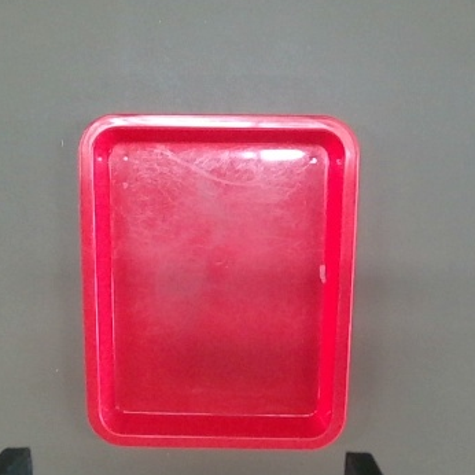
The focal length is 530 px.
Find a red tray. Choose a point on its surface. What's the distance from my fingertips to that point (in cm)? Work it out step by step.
Where the fingertips would meet: at (193, 463), depth ≈ 16.4 cm
Red tray: at (220, 218), depth ≈ 53.8 cm
Forward = object depth - fingertip depth = 53.8 - 16.4 = 37.4 cm
Right of the fingertips ≈ 0.2 cm
Down from the fingertips ≈ -11.1 cm
Distance = sqrt(forward^2 + right^2 + down^2) = sqrt(37.4^2 + 0.2^2 + (-11.1)^2) = 39.0 cm
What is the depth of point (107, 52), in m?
0.515
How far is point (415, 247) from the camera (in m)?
0.538
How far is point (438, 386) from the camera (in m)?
0.560
